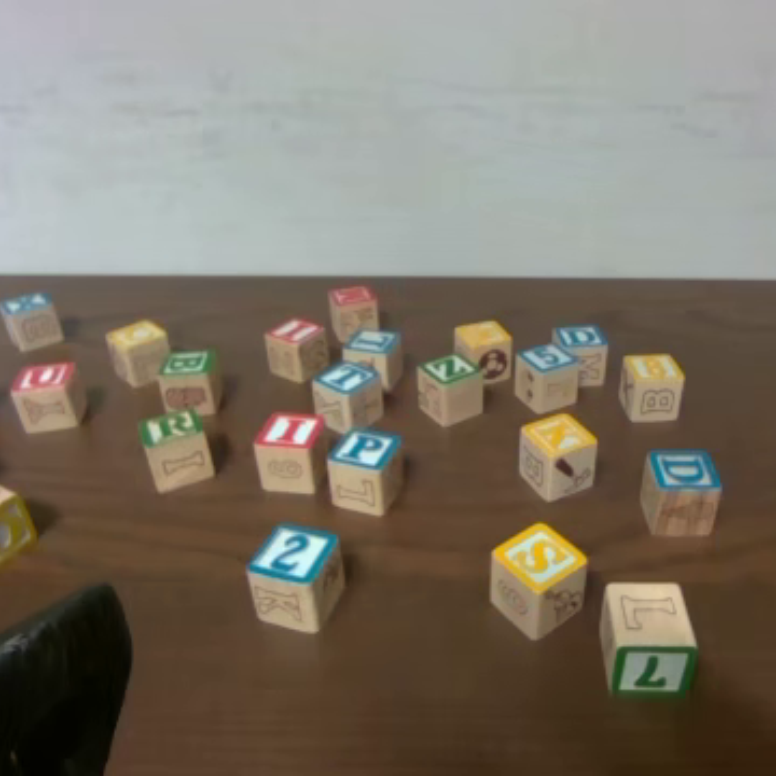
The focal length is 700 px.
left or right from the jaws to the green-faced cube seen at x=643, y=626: Right
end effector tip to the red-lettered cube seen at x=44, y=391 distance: 0.395 metres
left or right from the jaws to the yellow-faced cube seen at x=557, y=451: Right
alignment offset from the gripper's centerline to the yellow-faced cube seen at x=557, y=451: 0.040 metres to the right and 0.103 metres down
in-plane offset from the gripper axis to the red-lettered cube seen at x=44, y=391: 0.250 metres to the left and 0.099 metres down
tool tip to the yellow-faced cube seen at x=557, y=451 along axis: 0.231 metres
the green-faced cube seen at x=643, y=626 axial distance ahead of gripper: 0.126 metres
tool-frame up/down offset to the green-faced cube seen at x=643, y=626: 0.117 metres down
